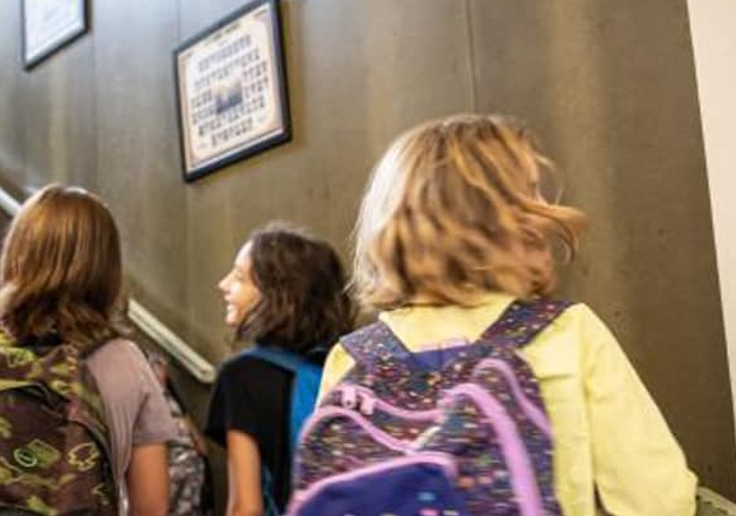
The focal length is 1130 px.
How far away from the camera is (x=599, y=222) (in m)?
2.69

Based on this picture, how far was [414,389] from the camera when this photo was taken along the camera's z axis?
4.29ft

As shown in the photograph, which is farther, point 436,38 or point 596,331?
point 436,38

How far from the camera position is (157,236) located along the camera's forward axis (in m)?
4.34

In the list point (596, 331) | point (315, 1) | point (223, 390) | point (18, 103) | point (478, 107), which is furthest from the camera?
point (18, 103)

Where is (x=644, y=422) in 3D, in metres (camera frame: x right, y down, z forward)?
(0.30, 0.18, 1.30)

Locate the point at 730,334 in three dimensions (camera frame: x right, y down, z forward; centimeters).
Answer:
(60, 13, 199)

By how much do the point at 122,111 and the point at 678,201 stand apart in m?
2.79

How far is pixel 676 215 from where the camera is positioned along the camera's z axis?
253cm

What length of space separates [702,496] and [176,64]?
3191mm

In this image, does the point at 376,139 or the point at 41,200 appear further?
the point at 376,139

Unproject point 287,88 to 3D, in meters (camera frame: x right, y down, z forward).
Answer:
(-0.27, -0.55, 3.68)

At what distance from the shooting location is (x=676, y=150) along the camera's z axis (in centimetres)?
253

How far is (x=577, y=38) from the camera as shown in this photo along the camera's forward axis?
9.06 ft

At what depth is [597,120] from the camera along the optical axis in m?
2.70

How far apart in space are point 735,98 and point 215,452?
7.64 feet

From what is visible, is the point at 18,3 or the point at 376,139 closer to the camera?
the point at 376,139

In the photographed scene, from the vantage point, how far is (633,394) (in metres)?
1.31

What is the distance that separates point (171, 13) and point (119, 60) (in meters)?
0.48

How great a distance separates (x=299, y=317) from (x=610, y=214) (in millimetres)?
798

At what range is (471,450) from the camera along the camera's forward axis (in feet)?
4.04

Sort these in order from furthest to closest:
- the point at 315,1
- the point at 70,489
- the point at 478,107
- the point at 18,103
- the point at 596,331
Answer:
the point at 18,103 → the point at 315,1 → the point at 478,107 → the point at 70,489 → the point at 596,331

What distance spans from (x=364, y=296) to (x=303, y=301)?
32.4 inches
